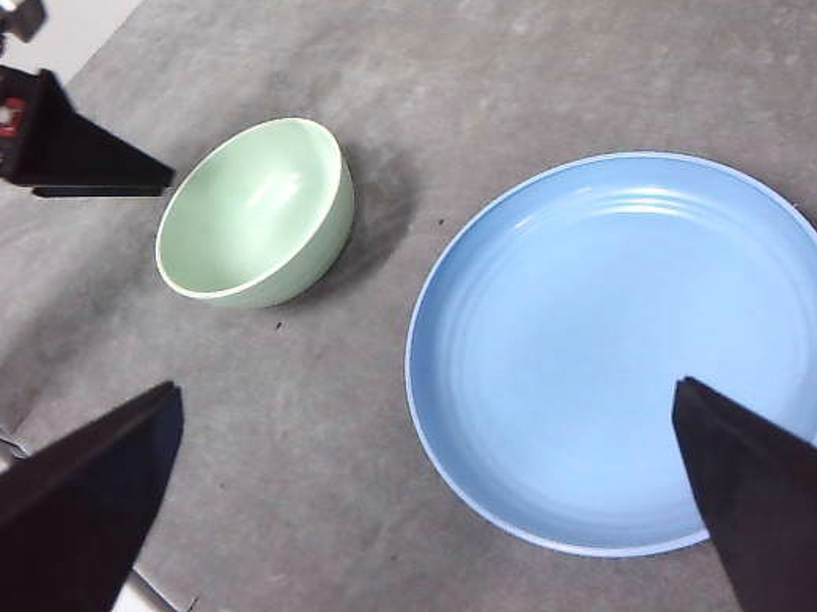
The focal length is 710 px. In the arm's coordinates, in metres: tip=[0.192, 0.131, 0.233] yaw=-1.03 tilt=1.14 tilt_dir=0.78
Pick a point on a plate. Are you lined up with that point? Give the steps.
Plate: at (630, 348)
Going straight down, the gripper lands: below the image
Offset right in the image ~ 0.005 m
Offset up in the image ~ 0.124 m
Image right, in the arm's axes = (cos(yaw), sin(yaw)) = (cos(-1.03), sin(-1.03)) = (0.515, -0.857)
Image up, in the arm's axes = (-sin(yaw), cos(yaw)) = (0.857, 0.515)
Move = offset right * image right + offset up * image up = 0.005 * (0.515, -0.857) + 0.124 * (0.857, 0.515) = (0.109, 0.060) m
New position = tip + move = (0.192, 0.131) + (0.109, 0.060) = (0.301, 0.191) m
Distance to move = sqrt(0.109**2 + 0.060**2) = 0.124 m
Lined up (within 0.02 m)? 0.124 >= 0.02, so no
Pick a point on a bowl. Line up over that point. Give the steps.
Bowl: at (254, 211)
Going straight down, the gripper lands: below the image
Offset right in the image ~ -0.232 m
Offset up in the image ~ 0.288 m
Image right, in the arm's axes = (cos(yaw), sin(yaw)) = (cos(-1.03), sin(-1.03)) = (0.515, -0.857)
Image up, in the arm's axes = (-sin(yaw), cos(yaw)) = (0.857, 0.515)
Move = offset right * image right + offset up * image up = -0.232 * (0.515, -0.857) + 0.288 * (0.857, 0.515) = (0.127, 0.347) m
New position = tip + move = (0.192, 0.131) + (0.127, 0.347) = (0.319, 0.478) m
Distance to move = sqrt(0.127**2 + 0.347**2) = 0.370 m
Lined up before moving (within 0.02 m)? 0.370 >= 0.02, so no
